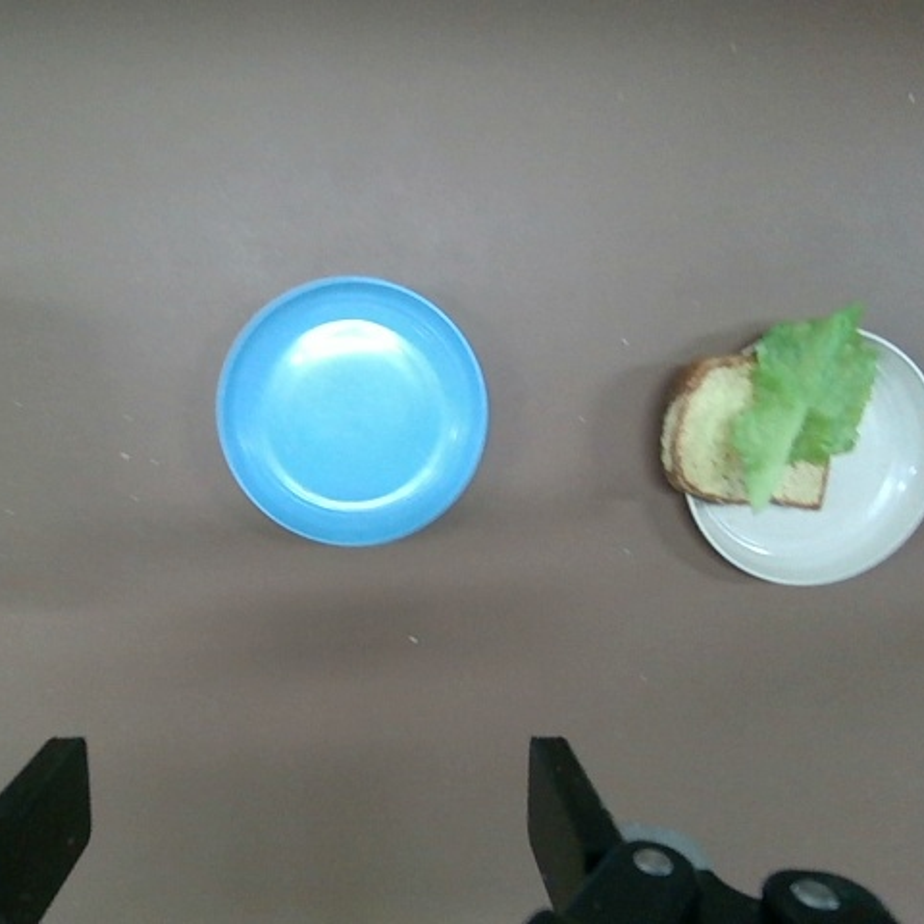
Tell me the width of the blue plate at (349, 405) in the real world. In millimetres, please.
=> 199
